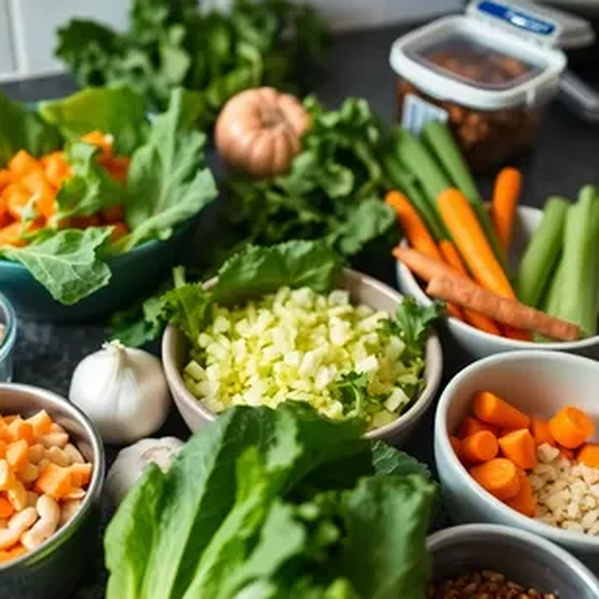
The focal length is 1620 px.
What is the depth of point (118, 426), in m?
0.94
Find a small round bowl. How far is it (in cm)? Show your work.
Position in the image: (356, 296)
Opposite edges: (165, 373), (441, 356)
Size in pixels = sqrt((441 - 165)^2 + (373 - 356)^2) = 277 px
True size: about 16.2 cm
Distance = focal length * true size / size in pixels = 1620 * 16.2 / 277 = 94.7 cm
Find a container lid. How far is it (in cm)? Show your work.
Position in the image: (484, 57)
Opposite edges: (391, 58), (561, 53)
Size in pixels = sqrt((561 - 391)^2 + (58 - 53)^2) = 170 px
True size: about 11.8 cm
Distance = focal length * true size / size in pixels = 1620 * 11.8 / 170 = 112.4 cm
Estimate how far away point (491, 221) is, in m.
1.07
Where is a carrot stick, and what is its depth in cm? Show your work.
Position in the image: (501, 308)
Opposite edges: (429, 283), (578, 337)
Size in pixels = sqrt((578 - 429)^2 + (337 - 283)^2) = 158 px
True size: about 9.5 cm
Distance = focal length * true size / size in pixels = 1620 * 9.5 / 158 = 97.4 cm
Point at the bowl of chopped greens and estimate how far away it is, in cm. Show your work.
Position in the image: (300, 342)
Opposite edges: (169, 323), (441, 362)
Size in pixels = sqrt((441 - 169)^2 + (362 - 323)^2) = 275 px
True size: about 16.2 cm
Distance = focal length * true size / size in pixels = 1620 * 16.2 / 275 = 95.4 cm
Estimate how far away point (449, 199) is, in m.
1.04
